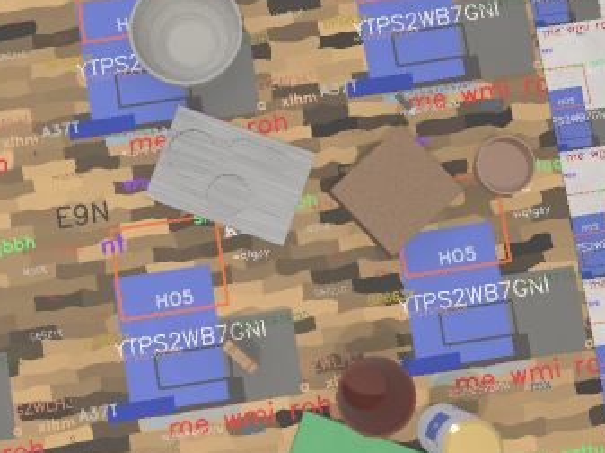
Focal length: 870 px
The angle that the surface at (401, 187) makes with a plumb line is 90 degrees.
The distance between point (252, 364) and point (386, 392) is 15 centimeters.
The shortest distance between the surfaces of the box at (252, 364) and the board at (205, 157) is 10 centimeters.
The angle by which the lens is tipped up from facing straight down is 6 degrees.
